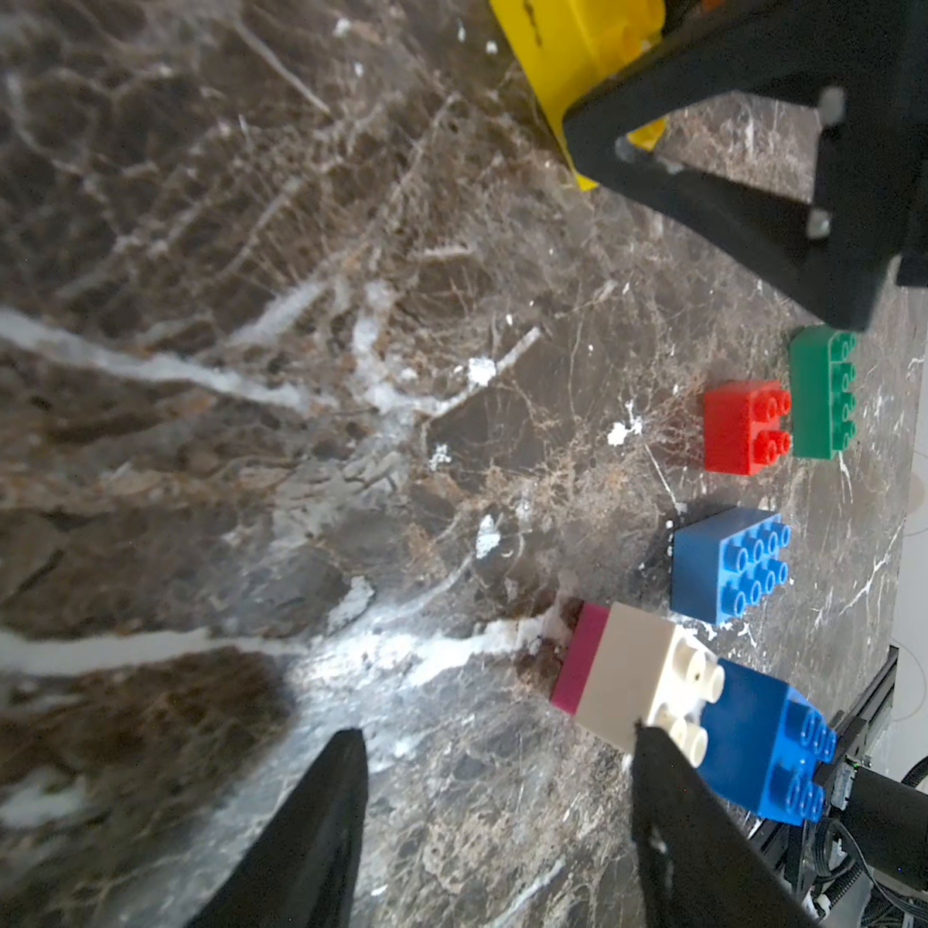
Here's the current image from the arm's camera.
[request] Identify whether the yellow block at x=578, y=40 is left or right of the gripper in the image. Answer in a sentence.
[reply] To reach the yellow block at x=578, y=40, the hand has to go right.
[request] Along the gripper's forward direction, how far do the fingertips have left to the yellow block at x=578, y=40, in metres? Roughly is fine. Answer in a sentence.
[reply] The axial distance from the jaws to the yellow block at x=578, y=40 is 0.09 m.
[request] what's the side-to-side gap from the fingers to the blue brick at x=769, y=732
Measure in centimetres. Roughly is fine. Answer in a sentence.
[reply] The lateral shift required before the jaws line up with the blue brick at x=769, y=732 is 7 cm to the right.
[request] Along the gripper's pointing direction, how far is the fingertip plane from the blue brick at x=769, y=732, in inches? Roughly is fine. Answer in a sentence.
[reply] Counting only the direction the gripper points, the blue brick at x=769, y=732 is ahead of the jaw tips by 1 in.
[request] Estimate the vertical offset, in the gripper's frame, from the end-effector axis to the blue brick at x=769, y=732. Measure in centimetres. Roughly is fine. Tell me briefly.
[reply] Move the gripper 3 cm down.
